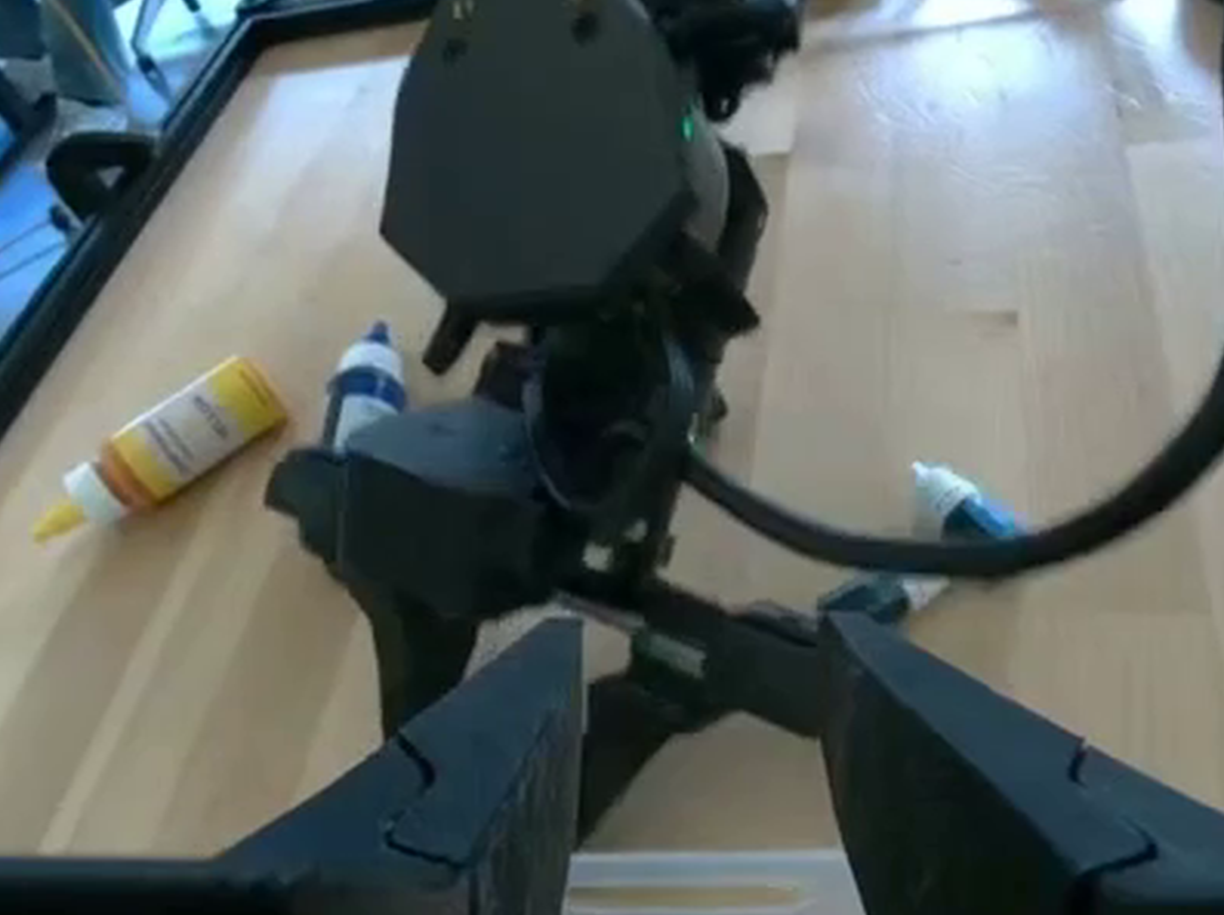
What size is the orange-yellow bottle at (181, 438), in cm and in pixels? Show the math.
Real size ≈ 11.9 cm
Edge pixels: (34, 536), (266, 383)
Apparent size = √((266 − 34)² + (536 − 383)²) = 278 px
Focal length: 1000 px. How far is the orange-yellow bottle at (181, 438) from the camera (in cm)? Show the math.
Distance = focal length × real size / apparent size = 1000 × 11.9 / 278 = 42.8 cm
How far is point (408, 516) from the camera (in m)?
0.23
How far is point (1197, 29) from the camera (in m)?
0.46
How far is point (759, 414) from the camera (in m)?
0.39
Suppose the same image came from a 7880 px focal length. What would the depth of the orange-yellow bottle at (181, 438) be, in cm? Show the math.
Distance = focal length × real size / apparent size = 7880 × 11.9 / 278 = 337.3 cm
